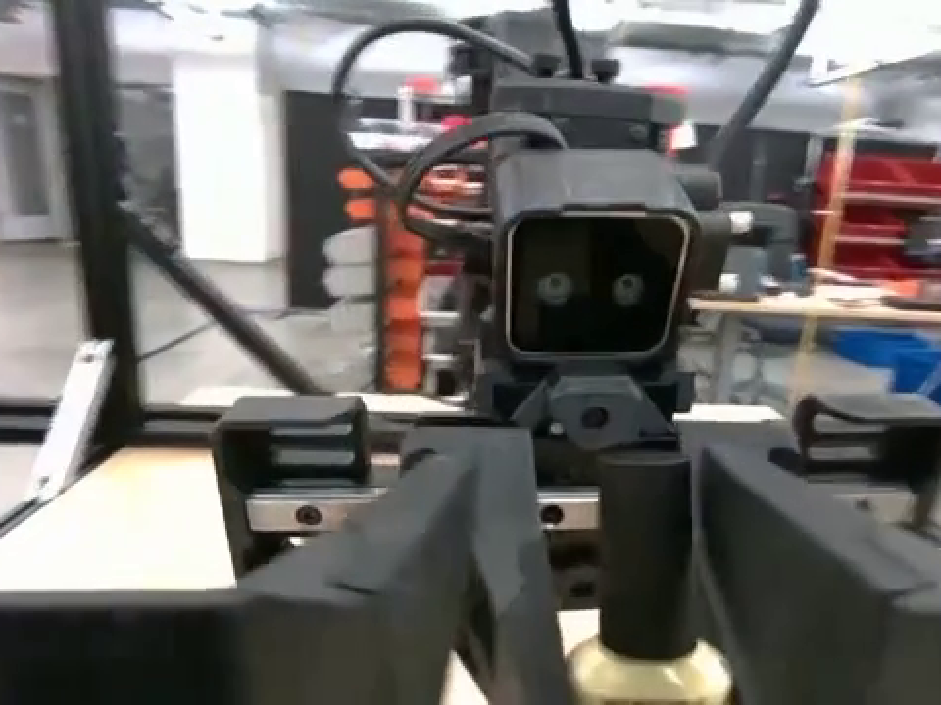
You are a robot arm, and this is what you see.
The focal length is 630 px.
Q1. Find the left/right offset of the cap near (647,549) relative to the tips of the gripper. No need to be exact.
A1. 1 cm to the right

